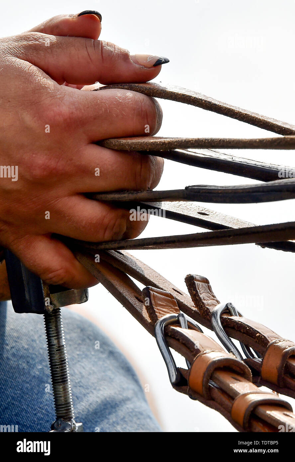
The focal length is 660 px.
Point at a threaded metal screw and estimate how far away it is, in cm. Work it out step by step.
Pixel: (58, 365)
Opposite edges: (52, 310), (67, 420)
Apparent size = sqrt((67 - 52)**2 + (420 - 310)**2) = 111 px
Real size ~ 5.5 cm
Distance = focal length * real size / apparent size = 660 * 5.5 / 111 = 32.7 cm
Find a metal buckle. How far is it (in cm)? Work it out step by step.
Pixel: (164, 346)
Opposite edges: (171, 384), (174, 314)
Apparent size = sqrt((174 - 171)**2 + (384 - 314)**2) = 70 px
Real size ~ 2.7 cm
Distance = focal length * real size / apparent size = 660 * 2.7 / 70 = 25.5 cm
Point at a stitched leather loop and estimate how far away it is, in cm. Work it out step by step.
Pixel: (209, 367)
Opposite edges: (188, 378), (244, 363)
Apparent size = sqrt((244 - 188)**2 + (378 - 363)**2) = 58 px
Real size ~ 2.1 cm
Distance = focal length * real size / apparent size = 660 * 2.1 / 58 = 23.9 cm
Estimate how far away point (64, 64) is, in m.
0.29
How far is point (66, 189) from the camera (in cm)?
28.8
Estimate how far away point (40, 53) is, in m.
0.29
